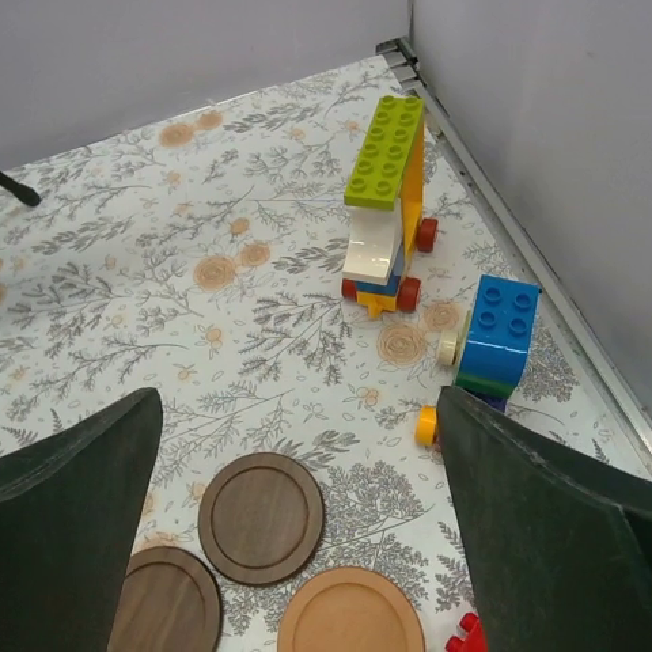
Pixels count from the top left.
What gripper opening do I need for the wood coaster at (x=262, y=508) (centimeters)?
roughly 8.7 centimeters
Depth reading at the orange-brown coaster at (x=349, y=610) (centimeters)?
roughly 33.5 centimeters
